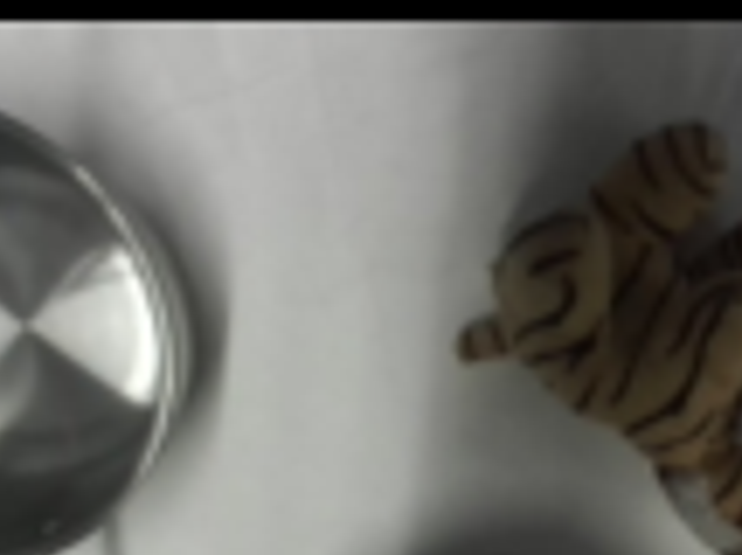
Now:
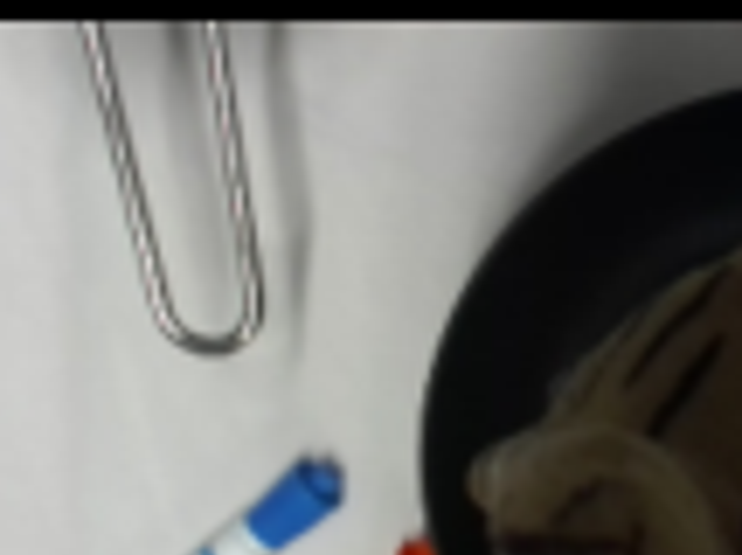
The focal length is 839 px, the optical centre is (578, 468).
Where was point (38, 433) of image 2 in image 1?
out of view
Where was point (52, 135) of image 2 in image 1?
out of view
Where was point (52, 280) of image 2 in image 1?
out of view
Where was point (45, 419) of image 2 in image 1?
out of view
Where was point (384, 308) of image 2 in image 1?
out of view
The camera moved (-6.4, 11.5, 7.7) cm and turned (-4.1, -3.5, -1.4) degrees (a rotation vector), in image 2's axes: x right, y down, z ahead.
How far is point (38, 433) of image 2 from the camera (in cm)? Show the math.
Same point in image 1: out of view, so can't triangulate
Estimated depth ≈ 26.5 cm
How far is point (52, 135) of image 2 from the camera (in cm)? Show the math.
Same point in image 1: out of view, so can't triangulate
Estimated depth ≈ 23.9 cm
